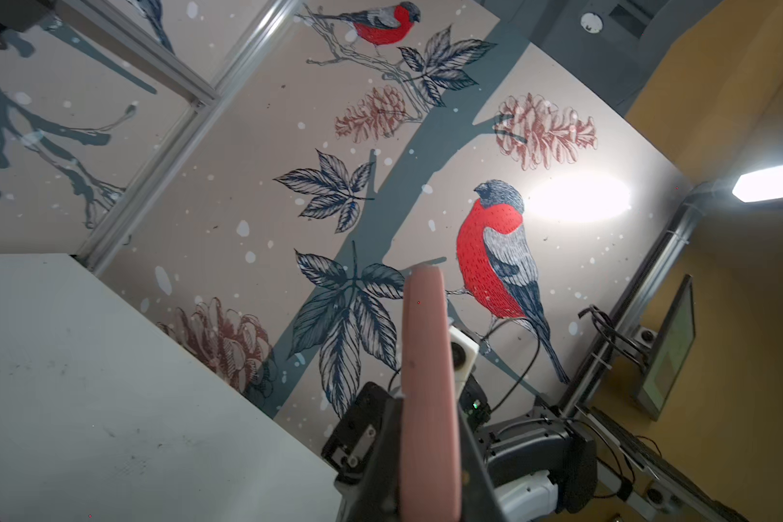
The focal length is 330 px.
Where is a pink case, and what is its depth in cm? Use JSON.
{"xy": [429, 458], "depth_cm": 6.3}
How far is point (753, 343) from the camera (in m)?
0.772
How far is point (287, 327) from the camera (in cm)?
71.1
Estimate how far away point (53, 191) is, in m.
0.578
